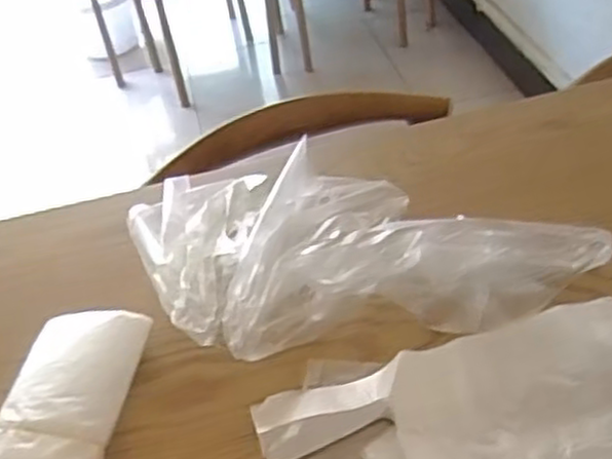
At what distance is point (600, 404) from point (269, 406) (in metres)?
0.205

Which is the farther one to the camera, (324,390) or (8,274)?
(8,274)

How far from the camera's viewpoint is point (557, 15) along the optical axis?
170.0 centimetres

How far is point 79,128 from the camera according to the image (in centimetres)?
281.3

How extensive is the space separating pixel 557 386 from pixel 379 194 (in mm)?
198

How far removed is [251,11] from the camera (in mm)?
2280

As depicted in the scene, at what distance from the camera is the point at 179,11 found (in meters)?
2.333

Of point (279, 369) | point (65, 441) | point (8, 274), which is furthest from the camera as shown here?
point (8, 274)

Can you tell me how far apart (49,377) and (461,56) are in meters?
1.681

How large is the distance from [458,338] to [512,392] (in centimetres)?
5.5

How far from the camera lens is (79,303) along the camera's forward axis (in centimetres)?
58.7

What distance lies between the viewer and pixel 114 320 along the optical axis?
534 millimetres

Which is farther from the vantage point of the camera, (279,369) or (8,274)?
(8,274)

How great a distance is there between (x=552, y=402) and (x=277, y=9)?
5.914 ft

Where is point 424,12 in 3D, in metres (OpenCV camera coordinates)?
(0.331, -0.595, 2.086)

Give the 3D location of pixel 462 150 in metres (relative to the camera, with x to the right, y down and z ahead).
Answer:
(0.169, -0.084, 0.806)

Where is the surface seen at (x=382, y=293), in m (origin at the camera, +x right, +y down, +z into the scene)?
(0.055, 0.046, 0.538)

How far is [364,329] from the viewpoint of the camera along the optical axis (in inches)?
21.03

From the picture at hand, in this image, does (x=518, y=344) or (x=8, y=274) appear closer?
(x=518, y=344)

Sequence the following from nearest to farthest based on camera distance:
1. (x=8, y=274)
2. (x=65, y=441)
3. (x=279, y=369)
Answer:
(x=65, y=441) → (x=279, y=369) → (x=8, y=274)

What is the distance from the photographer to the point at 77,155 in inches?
105.62

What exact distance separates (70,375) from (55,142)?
2.376m

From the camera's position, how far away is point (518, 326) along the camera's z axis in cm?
50.3
